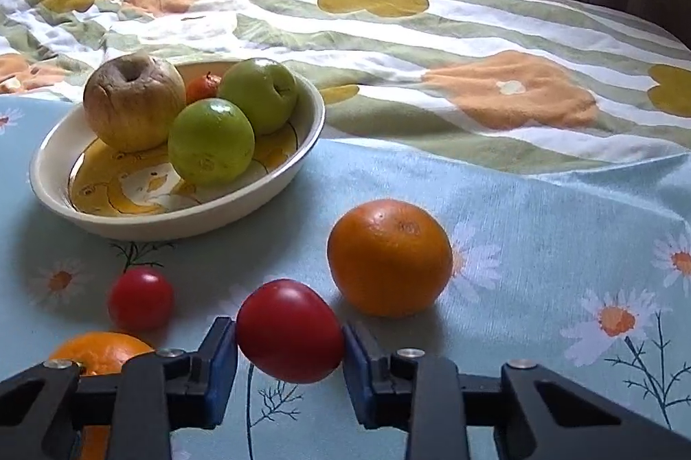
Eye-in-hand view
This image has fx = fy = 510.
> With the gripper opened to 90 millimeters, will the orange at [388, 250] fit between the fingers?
yes
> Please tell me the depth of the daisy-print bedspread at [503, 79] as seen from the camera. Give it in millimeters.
Roughly 755 millimeters from the viewpoint.
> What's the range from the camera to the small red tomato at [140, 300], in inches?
Close to 9.2 inches.
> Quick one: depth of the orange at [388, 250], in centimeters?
The depth is 21.6 centimeters.
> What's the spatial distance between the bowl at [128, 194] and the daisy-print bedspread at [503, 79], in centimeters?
The distance is about 65.7 centimeters.
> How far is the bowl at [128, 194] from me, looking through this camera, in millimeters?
Roughly 322 millimeters from the viewpoint.
